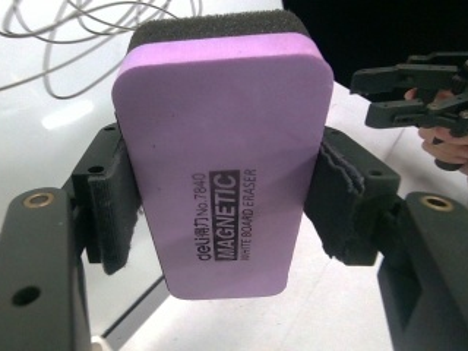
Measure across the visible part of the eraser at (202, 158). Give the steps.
True size: about 5.4 cm
Edges: (132, 163), (317, 150)
Size in pixels = sqrt((317 - 132)^2 + (163 - 150)^2) = 185 px
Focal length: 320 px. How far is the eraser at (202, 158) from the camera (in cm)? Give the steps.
Distance = focal length * true size / size in pixels = 320 * 5.4 / 185 = 9.3 cm
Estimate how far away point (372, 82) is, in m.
0.32
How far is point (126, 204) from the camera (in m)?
0.09
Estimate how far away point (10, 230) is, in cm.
6.5
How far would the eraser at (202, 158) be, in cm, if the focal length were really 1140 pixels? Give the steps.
Distance = focal length * true size / size in pixels = 1140 * 5.4 / 185 = 33.3 cm
